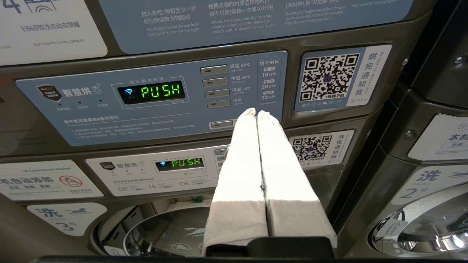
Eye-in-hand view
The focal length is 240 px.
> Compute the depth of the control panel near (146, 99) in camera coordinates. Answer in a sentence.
Measured from the camera, the control panel near (146, 99) is 266 mm away.
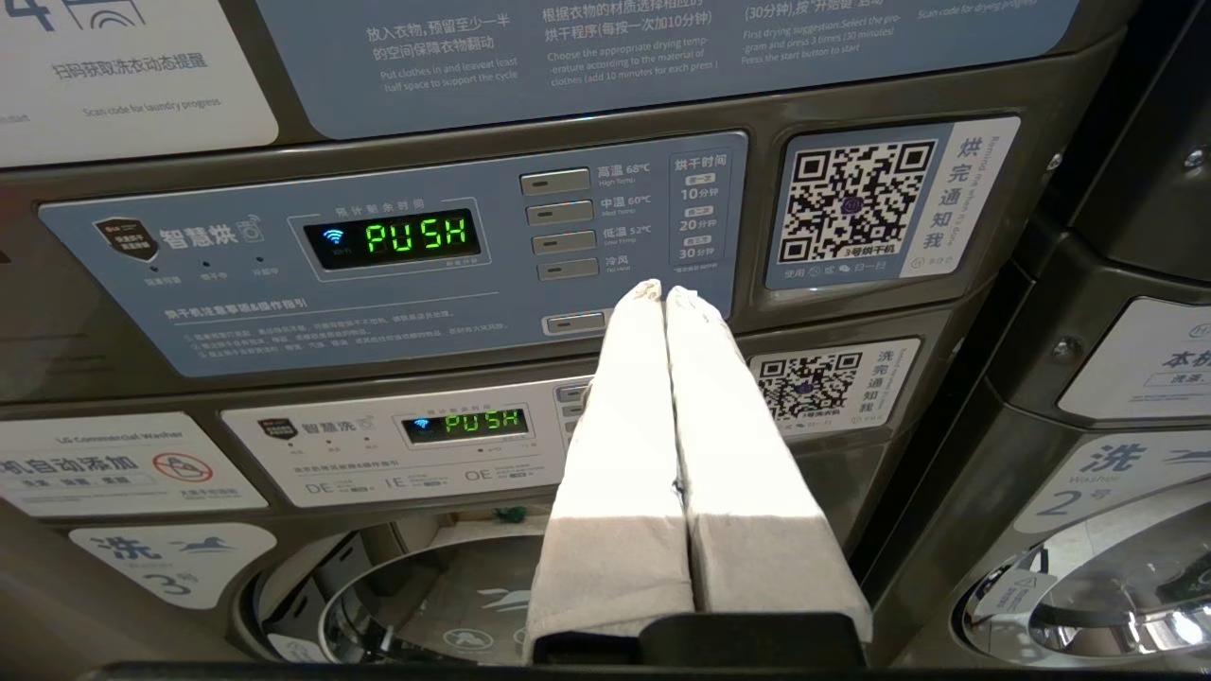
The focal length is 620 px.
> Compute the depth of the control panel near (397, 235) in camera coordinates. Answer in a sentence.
Measured from the camera, the control panel near (397, 235) is 261 mm away.
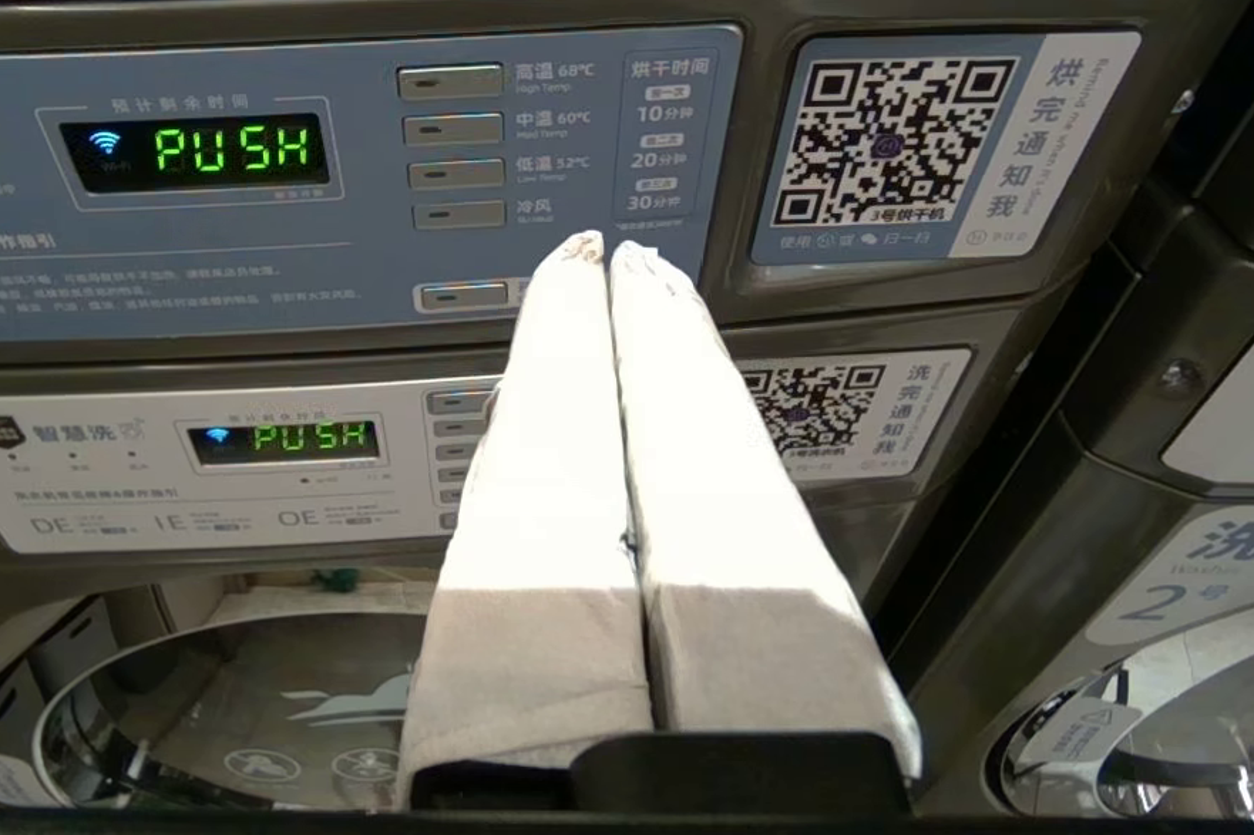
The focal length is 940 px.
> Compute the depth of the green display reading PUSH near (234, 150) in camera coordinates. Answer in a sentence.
Measured from the camera, the green display reading PUSH near (234, 150) is 255 mm away.
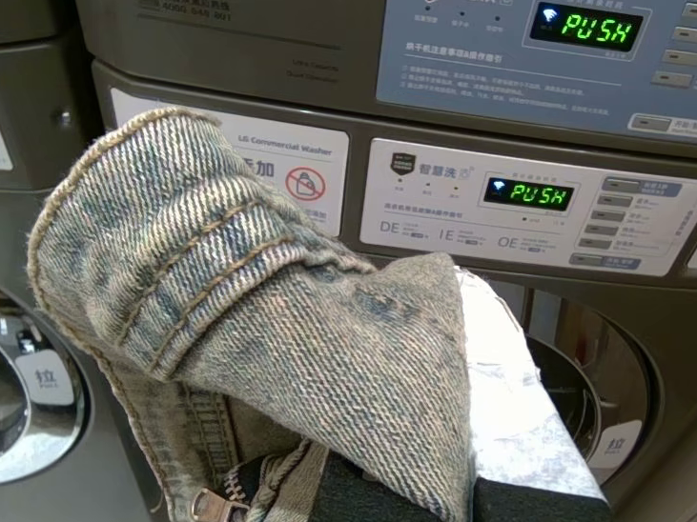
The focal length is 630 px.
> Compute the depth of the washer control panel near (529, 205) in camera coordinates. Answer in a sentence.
Measured from the camera, the washer control panel near (529, 205) is 516 mm away.
